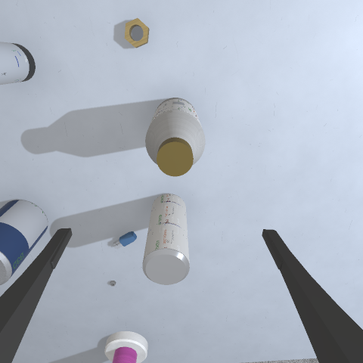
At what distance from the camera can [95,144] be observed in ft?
1.169

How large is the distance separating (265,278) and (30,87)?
1.578 feet

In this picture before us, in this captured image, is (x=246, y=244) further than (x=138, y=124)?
Yes

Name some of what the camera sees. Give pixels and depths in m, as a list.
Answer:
- nut (128,30): 0.287 m
- bottle (174,134): 0.220 m
- plug (125,240): 0.412 m
- can (167,241): 0.285 m

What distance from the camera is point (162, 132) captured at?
0.225 m

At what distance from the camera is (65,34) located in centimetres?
29.8

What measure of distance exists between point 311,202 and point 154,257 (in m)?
0.269

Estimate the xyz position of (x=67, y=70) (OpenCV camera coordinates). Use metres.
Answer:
(-0.143, -0.139, 0.315)

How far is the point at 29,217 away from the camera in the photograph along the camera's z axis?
14.45 inches

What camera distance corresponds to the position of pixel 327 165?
0.378 m

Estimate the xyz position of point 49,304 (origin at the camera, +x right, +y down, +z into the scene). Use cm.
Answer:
(-26.1, 24.2, 49.4)

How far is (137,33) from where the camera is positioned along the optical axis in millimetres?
300

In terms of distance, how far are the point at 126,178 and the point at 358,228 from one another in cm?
38.3

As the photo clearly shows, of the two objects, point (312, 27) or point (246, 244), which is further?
point (246, 244)

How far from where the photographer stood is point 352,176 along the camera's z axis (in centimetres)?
38.6

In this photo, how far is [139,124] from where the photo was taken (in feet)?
1.135

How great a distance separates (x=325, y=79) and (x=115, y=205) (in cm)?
33.8
